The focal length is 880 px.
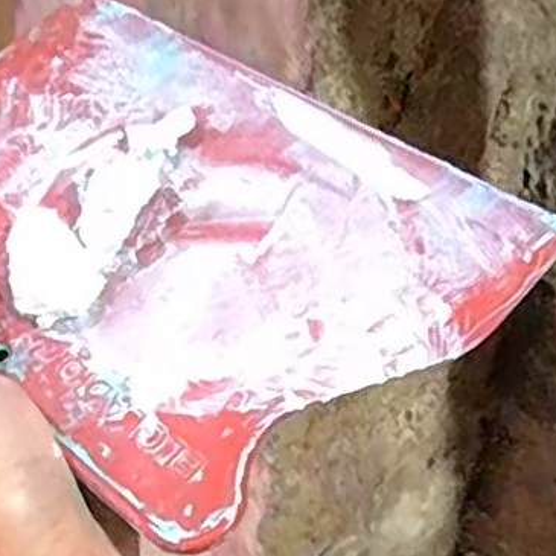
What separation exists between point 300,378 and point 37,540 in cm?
8.1

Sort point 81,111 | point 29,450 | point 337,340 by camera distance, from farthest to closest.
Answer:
point 81,111 > point 337,340 > point 29,450

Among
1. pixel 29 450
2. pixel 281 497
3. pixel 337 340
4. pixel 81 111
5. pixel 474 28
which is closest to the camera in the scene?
pixel 29 450

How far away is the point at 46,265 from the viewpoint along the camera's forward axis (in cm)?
26.0

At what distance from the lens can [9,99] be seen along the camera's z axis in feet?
1.054

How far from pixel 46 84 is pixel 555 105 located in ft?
0.843

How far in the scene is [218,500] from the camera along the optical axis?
221 millimetres

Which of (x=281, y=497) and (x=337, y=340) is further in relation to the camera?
(x=281, y=497)

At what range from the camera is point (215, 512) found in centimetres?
21.9

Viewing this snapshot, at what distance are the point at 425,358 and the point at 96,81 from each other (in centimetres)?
16.3

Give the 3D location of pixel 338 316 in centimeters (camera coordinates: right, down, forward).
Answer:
(1.7, 1.1, 25.1)

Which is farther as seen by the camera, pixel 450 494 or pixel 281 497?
pixel 450 494

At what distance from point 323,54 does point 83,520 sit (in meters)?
0.187

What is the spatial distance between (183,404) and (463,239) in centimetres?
9.4

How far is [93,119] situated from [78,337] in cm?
9.1

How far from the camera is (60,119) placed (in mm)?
313

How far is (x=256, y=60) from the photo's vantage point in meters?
0.344

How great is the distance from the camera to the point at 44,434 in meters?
0.229

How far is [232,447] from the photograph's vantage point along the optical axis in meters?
0.230

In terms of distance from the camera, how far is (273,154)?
291mm

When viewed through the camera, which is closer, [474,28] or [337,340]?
[337,340]

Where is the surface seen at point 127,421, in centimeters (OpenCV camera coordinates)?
(-4.1, 3.9, 23.8)

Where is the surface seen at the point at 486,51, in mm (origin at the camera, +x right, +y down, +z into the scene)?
(87, -95, 392)
